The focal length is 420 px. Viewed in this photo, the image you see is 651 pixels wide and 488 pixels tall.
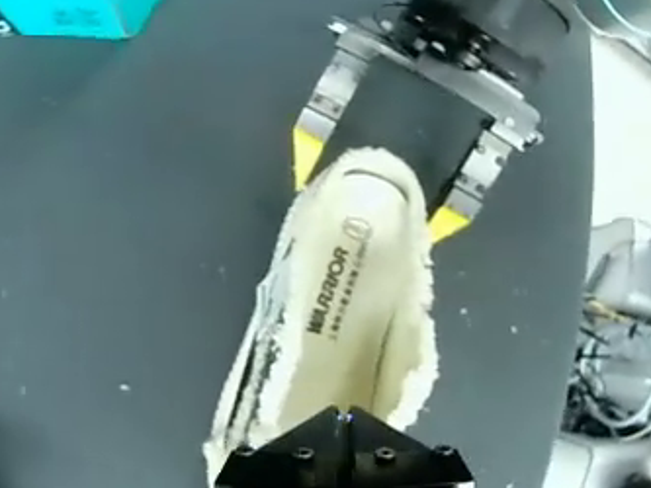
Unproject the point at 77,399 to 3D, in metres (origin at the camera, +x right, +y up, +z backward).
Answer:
(-0.164, -0.099, -0.222)

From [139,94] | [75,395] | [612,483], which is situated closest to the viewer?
[75,395]

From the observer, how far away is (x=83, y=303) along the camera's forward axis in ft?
0.763

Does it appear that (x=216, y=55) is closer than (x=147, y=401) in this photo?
No

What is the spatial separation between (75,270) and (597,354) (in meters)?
1.026

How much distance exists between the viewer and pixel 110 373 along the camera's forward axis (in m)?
0.228

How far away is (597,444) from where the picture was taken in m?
0.733

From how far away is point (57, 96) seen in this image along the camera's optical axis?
0.815 feet

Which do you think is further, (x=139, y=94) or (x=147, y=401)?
(x=139, y=94)

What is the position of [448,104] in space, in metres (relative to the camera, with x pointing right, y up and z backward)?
(0.093, 0.108, -0.295)

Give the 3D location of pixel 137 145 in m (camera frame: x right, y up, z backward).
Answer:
(-0.126, 0.067, -0.253)

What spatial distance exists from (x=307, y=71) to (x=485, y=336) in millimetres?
228

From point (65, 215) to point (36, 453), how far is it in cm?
16.9

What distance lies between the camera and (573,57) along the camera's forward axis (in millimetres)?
337

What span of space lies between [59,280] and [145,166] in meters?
0.095

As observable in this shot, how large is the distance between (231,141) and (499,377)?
0.249 metres

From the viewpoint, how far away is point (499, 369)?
0.882ft

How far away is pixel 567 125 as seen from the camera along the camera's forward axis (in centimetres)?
31.8

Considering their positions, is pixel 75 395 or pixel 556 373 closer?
pixel 75 395

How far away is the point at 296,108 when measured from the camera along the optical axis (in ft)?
0.902

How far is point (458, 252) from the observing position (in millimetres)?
277

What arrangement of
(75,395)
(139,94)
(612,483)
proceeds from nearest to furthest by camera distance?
(75,395), (139,94), (612,483)

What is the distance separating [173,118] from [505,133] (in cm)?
21.1
